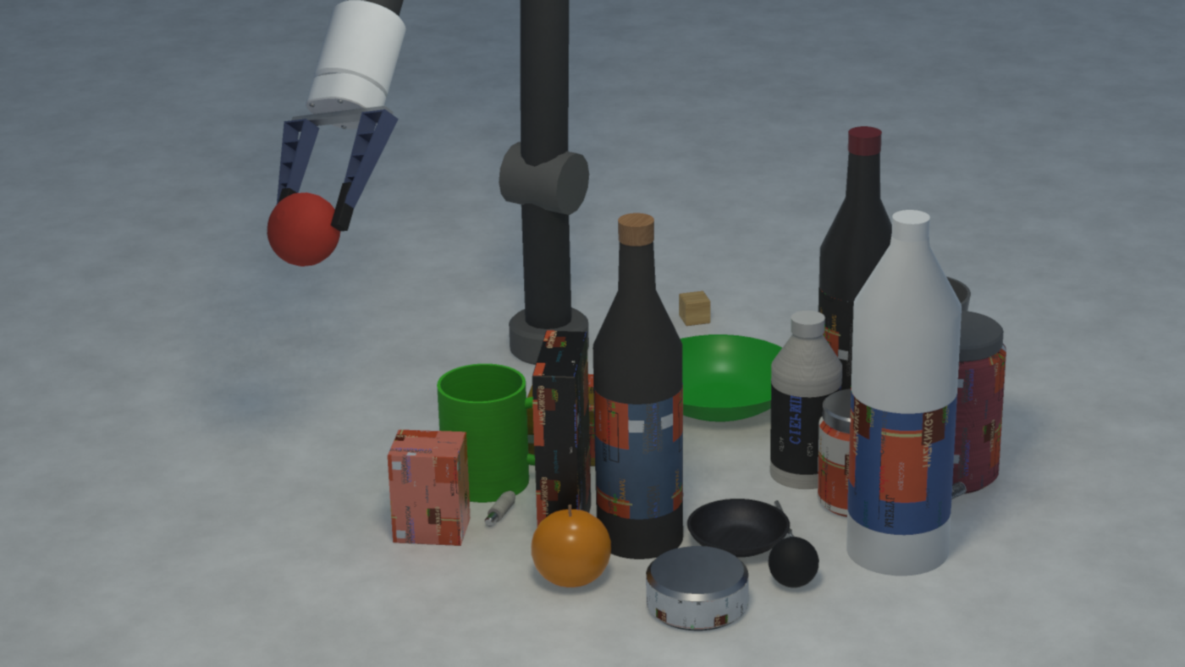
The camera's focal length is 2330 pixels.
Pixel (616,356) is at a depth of 194 centimetres.
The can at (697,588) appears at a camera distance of 190 centimetres.
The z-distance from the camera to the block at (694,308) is 243 centimetres.
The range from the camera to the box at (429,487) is 202 centimetres.
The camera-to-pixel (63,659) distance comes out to 189 centimetres.
